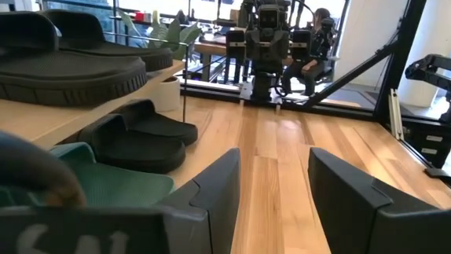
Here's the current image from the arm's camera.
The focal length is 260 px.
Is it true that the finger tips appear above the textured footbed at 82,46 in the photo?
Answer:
No.
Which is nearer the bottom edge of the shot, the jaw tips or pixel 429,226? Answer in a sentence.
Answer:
Pixel 429,226 is nearer the bottom of the shot than the jaw tips.
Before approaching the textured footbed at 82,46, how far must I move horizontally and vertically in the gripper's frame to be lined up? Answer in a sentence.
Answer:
You'd move 0.237 meters to the left and 0.026 meters up.
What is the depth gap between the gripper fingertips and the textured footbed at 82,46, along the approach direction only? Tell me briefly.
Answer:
0.247 meters forward.
